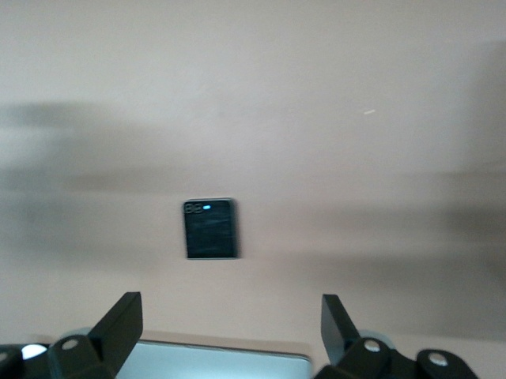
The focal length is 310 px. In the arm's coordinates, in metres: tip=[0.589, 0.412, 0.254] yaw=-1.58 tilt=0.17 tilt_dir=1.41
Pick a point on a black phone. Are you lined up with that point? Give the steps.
Black phone: at (209, 217)
Where the gripper would land: (276, 218)
Offset right in the image ~ -0.091 m
Offset up in the image ~ -0.001 m
Image right, in the arm's axes = (cos(yaw), sin(yaw)) = (cos(-1.58), sin(-1.58)) = (-0.009, -1.000)
Image up, in the arm's axes = (-sin(yaw), cos(yaw)) = (1.000, -0.009)
Move = offset right * image right + offset up * image up = -0.091 * (-0.009, -1.000) + (-0.001) * (1.000, -0.009) = (0.000, 0.091) m
New position = tip + move = (0.589, 0.412) + (0.000, 0.091) = (0.589, 0.503) m
Distance to move = sqrt(0.000**2 + 0.091**2) = 0.091 m
Lined up (within 0.02 m)? 0.091 >= 0.02, so no
